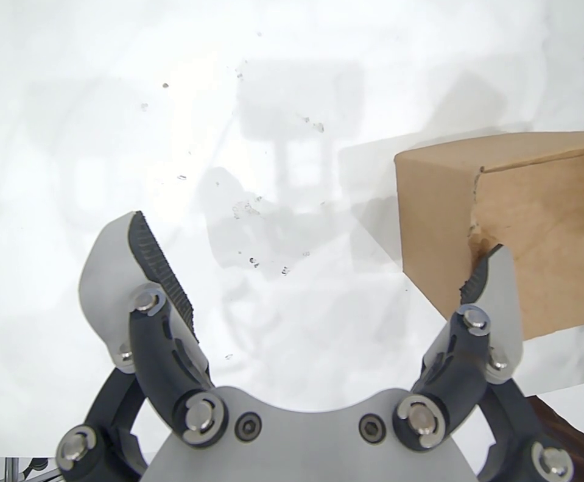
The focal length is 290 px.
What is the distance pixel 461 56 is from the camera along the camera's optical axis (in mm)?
152

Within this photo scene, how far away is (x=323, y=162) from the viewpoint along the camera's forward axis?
17.0 cm

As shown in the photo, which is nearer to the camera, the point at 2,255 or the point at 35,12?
the point at 35,12

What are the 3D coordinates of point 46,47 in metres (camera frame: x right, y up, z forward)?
(-0.127, 0.099, 0.141)

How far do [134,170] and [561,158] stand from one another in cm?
20.2

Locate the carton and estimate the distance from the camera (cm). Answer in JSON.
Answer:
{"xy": [539, 242], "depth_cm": 11.0}

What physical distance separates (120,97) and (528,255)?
8.27 inches

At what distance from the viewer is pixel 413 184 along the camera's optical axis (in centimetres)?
15.2

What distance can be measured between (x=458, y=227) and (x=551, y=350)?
0.221m

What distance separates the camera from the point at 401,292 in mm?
204

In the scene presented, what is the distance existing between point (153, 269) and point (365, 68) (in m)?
0.147

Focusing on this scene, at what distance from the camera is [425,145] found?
169 mm

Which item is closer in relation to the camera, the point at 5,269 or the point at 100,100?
the point at 100,100

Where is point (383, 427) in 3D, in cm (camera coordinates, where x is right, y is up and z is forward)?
(1.8, -3.7, 5.8)

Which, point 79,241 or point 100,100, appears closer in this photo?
point 100,100

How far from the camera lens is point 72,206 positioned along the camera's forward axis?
17.1cm

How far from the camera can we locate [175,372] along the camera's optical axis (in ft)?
0.229

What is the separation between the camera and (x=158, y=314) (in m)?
0.079
